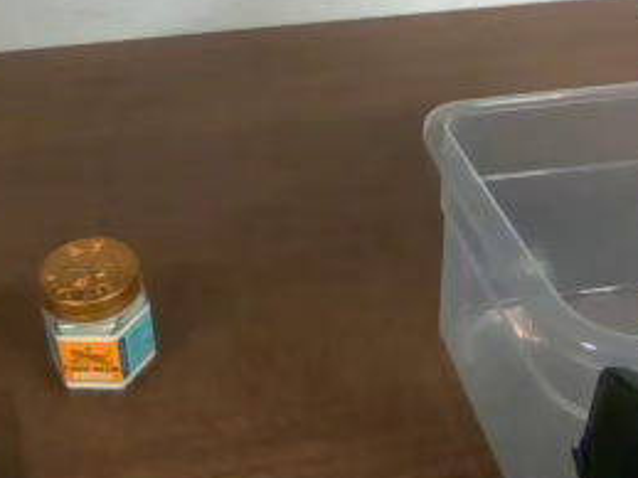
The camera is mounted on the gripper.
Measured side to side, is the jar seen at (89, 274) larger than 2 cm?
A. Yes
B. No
A.
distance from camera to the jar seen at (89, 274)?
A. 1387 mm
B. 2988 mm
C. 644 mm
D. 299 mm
D.
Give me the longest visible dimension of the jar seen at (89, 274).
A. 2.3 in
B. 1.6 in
A.
